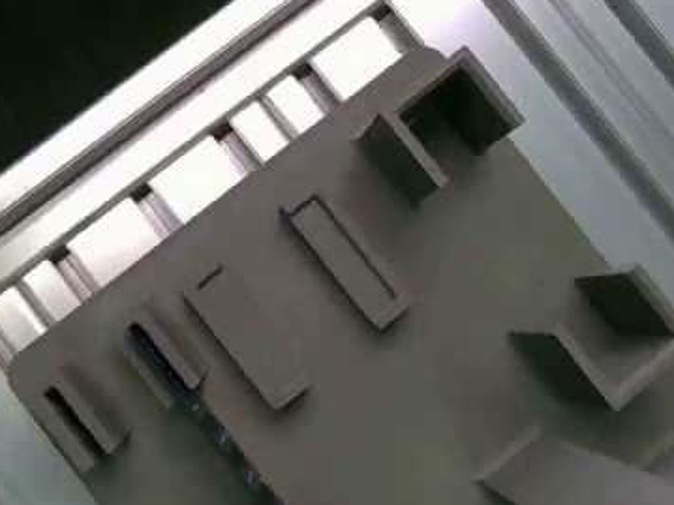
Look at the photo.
Compute the depth of the surface at (x=348, y=278) in camera coordinates.
0.27m from the camera.
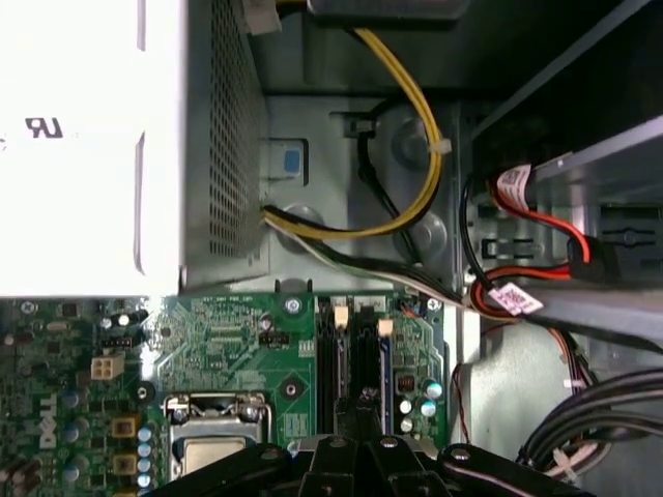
Compute the depth of the surface at (x=257, y=108) in camera coordinates.
0.18m from the camera.
